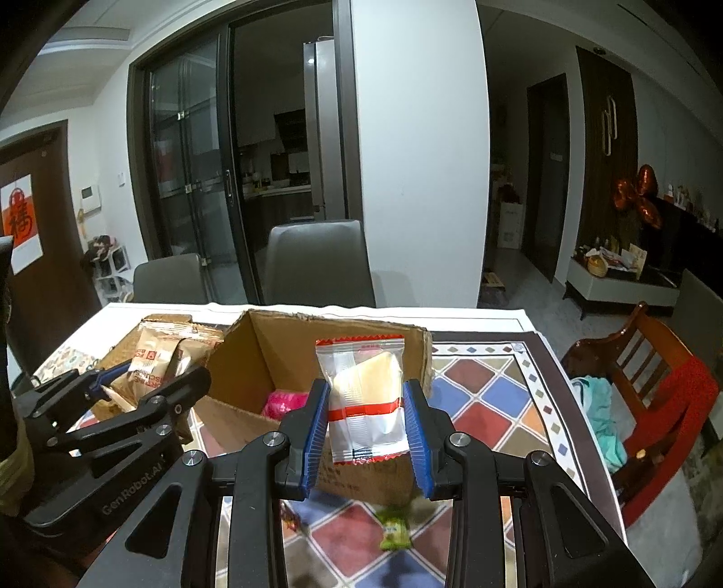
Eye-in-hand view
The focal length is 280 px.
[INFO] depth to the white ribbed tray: Not in frame
[INFO] the green wrapped candy vs point (260, 347) farther: Point (260, 347)
